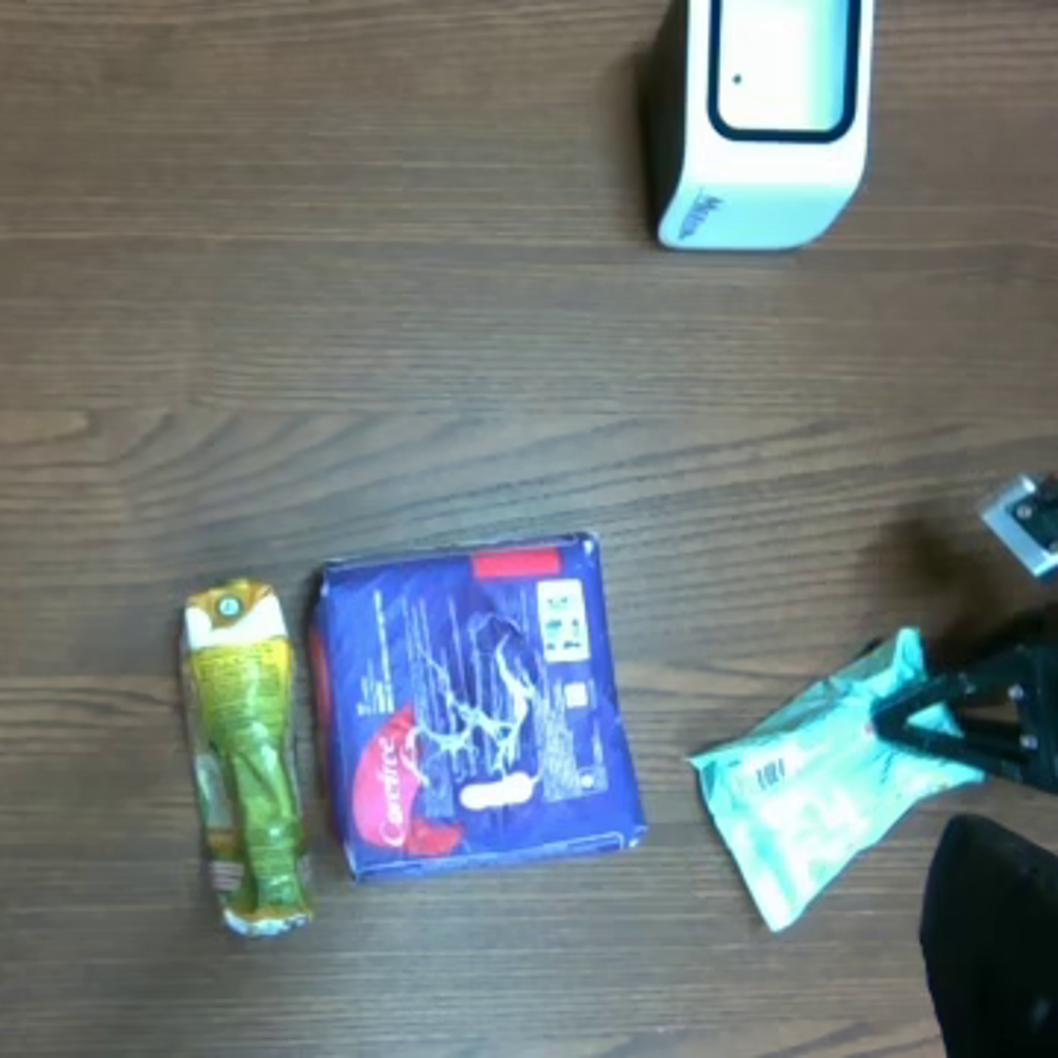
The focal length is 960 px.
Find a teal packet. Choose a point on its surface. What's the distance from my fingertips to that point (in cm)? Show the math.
Where the fingertips would meet: pixel (399, 869), depth ≈ 9.5 cm
Teal packet: pixel (809, 783), depth ≈ 43.2 cm
Ahead = object depth − fingertip depth = 43.2 − 9.5 = 33.7 cm
Right of the fingertips ≈ 18.3 cm
Down from the fingertips ≈ 8.0 cm
Straight-line distance = √(ahead² + right² + down²) = √(33.7² + 18.3² + 8.0²) = 39.2 cm
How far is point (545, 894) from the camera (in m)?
0.426
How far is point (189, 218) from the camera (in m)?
0.471
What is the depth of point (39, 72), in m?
0.478
